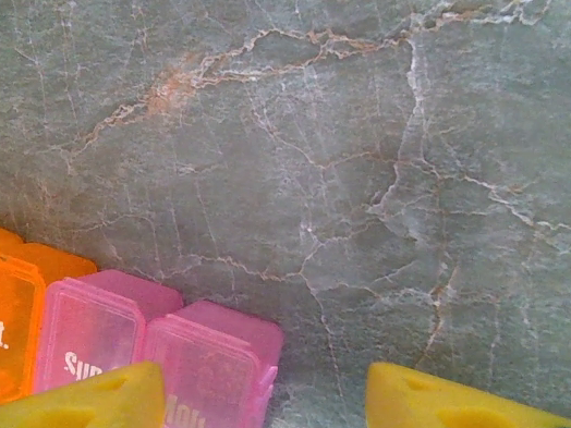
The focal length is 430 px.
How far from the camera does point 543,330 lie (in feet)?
0.306

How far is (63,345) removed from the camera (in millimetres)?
99

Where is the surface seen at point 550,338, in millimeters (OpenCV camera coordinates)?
(57, 27, 93)

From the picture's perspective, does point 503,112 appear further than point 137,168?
No

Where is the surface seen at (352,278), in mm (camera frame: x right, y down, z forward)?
(16, 16, 103)

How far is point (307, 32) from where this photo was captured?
0.337 feet

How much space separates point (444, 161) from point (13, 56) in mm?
128

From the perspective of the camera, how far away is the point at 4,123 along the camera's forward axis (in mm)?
129

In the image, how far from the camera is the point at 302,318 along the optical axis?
0.107m

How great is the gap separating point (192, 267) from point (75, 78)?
6.5 centimetres

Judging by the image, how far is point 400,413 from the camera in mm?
73

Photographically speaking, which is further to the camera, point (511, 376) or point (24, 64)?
point (24, 64)

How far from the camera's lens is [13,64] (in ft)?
0.415

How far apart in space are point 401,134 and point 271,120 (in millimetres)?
31

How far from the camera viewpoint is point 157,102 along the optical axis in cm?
11.4

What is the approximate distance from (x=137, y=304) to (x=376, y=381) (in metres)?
0.055

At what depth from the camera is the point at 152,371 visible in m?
0.082

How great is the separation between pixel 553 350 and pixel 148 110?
113 millimetres

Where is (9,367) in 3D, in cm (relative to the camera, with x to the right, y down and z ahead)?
(-7.1, 4.0, 10.5)

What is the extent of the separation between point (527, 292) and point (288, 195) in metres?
0.057

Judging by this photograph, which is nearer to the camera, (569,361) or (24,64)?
(569,361)
